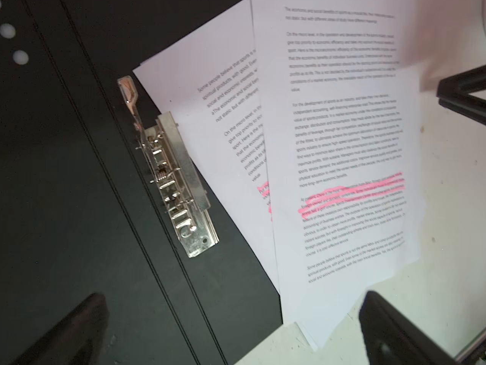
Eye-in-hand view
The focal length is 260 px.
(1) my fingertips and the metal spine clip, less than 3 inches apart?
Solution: no
